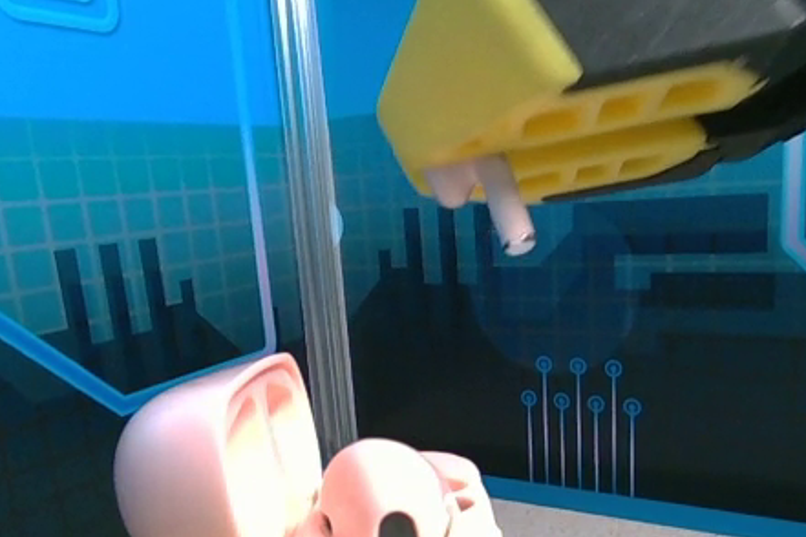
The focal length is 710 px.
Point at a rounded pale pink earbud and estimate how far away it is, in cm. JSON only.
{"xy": [384, 506], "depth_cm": 6.2}
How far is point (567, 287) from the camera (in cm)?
72.0
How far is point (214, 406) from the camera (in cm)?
6.6
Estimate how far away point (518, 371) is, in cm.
77.1
